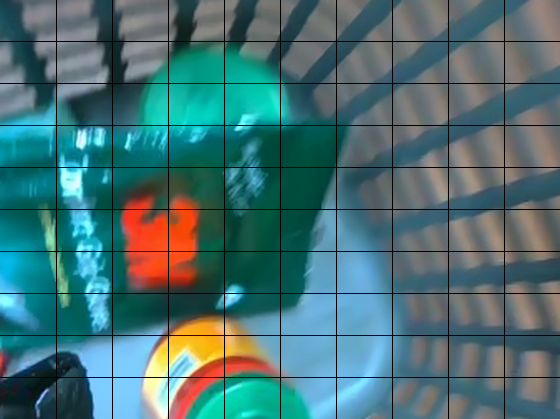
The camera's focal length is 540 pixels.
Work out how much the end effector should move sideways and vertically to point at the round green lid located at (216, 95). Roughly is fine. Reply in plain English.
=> The lateral and vertical move bringing the gripper in line with the round green lid located at (216, 95) is 6 centimetres to the left and 0 centimetres up.
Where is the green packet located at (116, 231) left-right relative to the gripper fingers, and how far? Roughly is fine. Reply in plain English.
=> The left-right offset of the green packet located at (116, 231) with respect to the end effector is 9 centimetres to the left.
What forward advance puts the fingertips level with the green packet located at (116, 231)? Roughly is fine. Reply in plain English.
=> The approach depth from the fingertips to the green packet located at (116, 231) is about 12 centimetres.
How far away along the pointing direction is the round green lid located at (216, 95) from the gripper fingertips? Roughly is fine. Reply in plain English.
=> The gripper's remaining advance to be level with the round green lid located at (216, 95) is 16 centimetres.
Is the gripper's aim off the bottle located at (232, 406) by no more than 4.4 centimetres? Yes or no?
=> no
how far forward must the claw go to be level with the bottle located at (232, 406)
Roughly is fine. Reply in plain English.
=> The approach depth from the fingertips to the bottle located at (232, 406) is about 4 centimetres.
